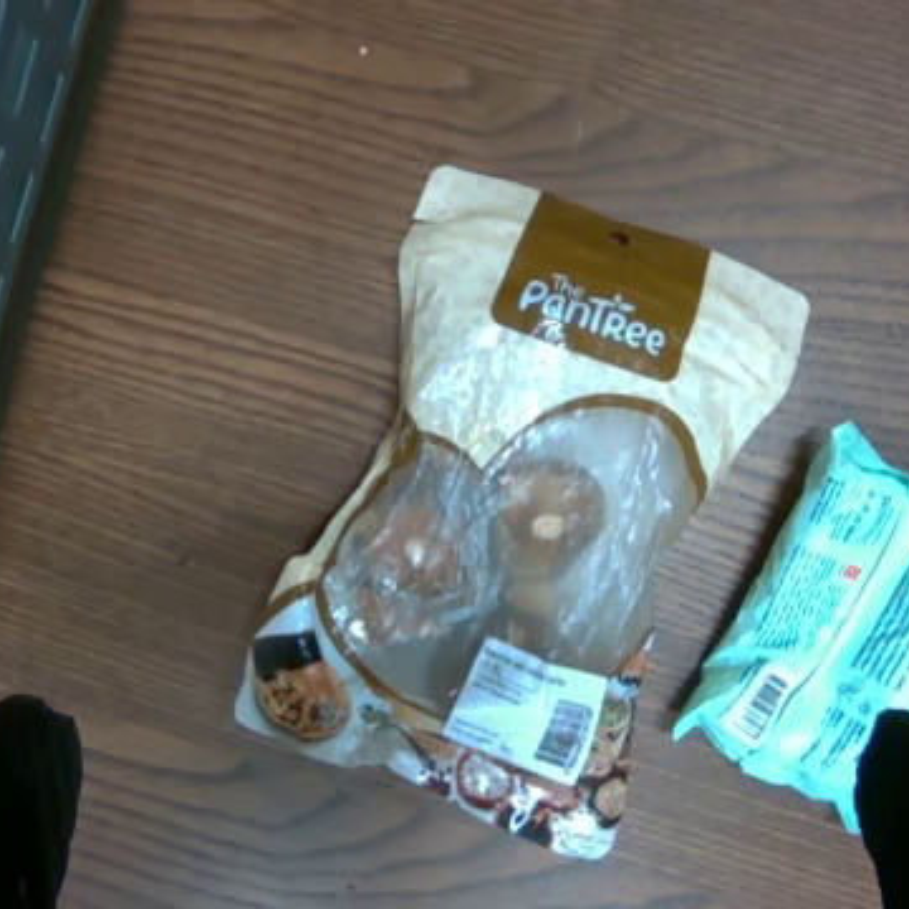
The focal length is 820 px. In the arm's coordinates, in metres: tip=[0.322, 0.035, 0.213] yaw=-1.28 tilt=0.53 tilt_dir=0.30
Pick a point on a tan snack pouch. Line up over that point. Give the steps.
Tan snack pouch: at (599, 344)
Spot straight below the gripper: (458, 597)
Offset right in the image ≈ 0.048 m
Offset up in the image ≈ 0.088 m
Image right, in the arm's axes = (cos(yaw), sin(yaw)) = (cos(-1.28), sin(-1.28)) = (0.287, -0.958)
Image up, in the arm's axes = (-sin(yaw), cos(yaw)) = (0.958, 0.287)
Move = offset right × image right + offset up × image up = 0.048 × (0.287, -0.958) + 0.088 × (0.958, 0.287) = (0.098, -0.021) m
New position = tip + move = (0.322, 0.035) + (0.098, -0.021) = (0.420, 0.014) m
Length of the move = √(0.098² + (-0.021)²) = 0.100 m
Lined up already (within 0.02 m)? 0.100 ≥ 0.02, so no
